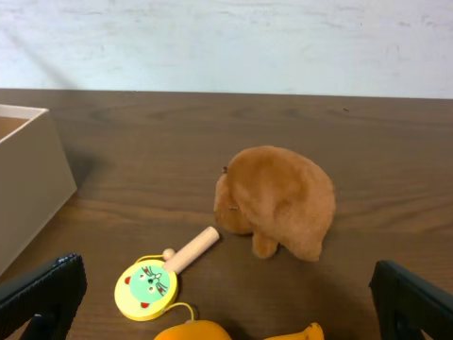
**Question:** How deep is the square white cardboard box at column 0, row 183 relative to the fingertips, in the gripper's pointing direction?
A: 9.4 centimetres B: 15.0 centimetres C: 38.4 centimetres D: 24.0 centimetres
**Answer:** B: 15.0 centimetres

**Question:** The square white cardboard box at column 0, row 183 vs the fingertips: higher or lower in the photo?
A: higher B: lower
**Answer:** A: higher

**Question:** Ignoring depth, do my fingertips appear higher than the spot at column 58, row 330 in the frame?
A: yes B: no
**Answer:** A: yes

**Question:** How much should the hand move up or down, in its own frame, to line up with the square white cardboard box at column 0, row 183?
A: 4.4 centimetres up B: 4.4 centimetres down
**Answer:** B: 4.4 centimetres down

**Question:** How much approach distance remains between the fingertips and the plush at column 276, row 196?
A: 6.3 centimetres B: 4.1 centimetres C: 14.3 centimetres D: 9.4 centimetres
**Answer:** C: 14.3 centimetres

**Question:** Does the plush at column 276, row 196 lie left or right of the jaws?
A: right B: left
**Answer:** A: right

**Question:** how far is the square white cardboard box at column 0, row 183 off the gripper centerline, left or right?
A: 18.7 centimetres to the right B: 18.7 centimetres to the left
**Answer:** B: 18.7 centimetres to the left

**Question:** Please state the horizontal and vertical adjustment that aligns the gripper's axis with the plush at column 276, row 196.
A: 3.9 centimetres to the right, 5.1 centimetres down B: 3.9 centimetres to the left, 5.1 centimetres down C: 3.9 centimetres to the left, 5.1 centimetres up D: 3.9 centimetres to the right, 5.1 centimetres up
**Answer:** A: 3.9 centimetres to the right, 5.1 centimetres down

